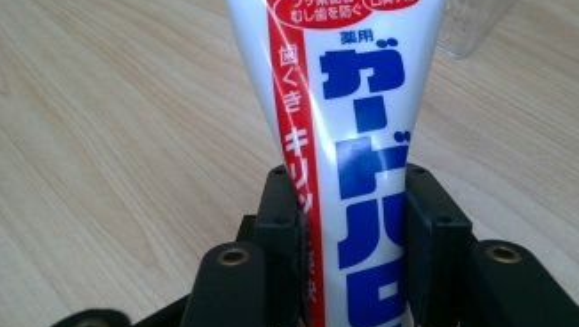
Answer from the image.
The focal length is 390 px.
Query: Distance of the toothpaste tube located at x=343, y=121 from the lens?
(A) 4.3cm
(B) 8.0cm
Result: B
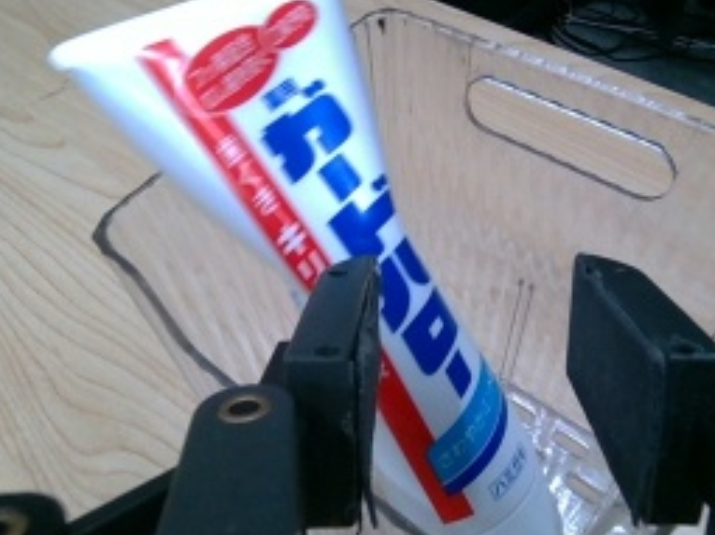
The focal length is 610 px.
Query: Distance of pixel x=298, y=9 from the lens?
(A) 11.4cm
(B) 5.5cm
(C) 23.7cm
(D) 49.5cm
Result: A
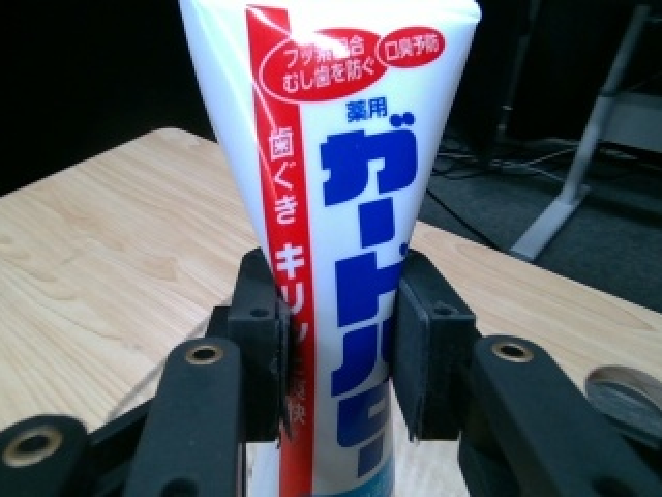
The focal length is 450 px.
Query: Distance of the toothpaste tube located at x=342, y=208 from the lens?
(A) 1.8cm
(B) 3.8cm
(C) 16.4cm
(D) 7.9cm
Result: D
